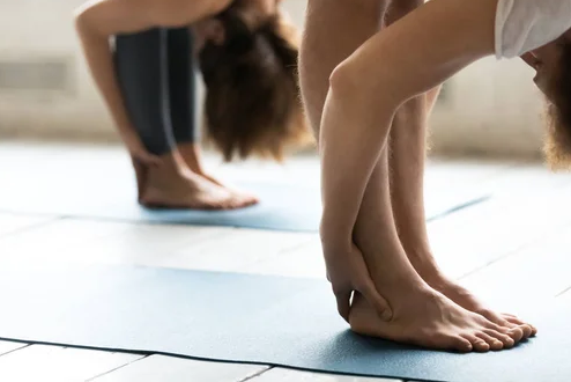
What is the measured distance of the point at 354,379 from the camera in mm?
2347

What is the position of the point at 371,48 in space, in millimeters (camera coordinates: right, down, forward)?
(110, -183, 2273)

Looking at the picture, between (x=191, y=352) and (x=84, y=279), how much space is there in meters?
0.73

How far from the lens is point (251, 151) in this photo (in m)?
4.09

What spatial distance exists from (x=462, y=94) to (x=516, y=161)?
351mm

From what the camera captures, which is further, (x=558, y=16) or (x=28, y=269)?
(x=28, y=269)

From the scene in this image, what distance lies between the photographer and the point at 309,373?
2.39m

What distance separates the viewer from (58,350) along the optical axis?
2576mm

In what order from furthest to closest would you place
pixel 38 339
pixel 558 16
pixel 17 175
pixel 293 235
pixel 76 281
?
pixel 17 175, pixel 293 235, pixel 76 281, pixel 38 339, pixel 558 16

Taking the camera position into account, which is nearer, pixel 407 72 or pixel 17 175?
pixel 407 72

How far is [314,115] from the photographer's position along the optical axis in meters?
2.59

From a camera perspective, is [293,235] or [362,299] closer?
[362,299]

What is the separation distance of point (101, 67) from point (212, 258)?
2.80 ft

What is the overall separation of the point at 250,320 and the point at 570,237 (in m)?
1.13

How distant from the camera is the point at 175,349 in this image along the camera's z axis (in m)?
2.55

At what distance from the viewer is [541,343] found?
256 cm

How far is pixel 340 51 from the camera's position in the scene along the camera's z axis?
2.54 m

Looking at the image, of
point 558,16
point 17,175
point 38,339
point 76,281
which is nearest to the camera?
point 558,16

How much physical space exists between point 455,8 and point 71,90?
4332 millimetres

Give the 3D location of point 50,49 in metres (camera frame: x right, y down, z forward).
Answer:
(-0.85, -0.51, 6.41)

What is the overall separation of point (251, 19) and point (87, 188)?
0.87 metres

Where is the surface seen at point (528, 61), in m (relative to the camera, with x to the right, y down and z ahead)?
(0.33, -0.17, 2.40)

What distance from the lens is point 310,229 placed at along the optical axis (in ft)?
12.8
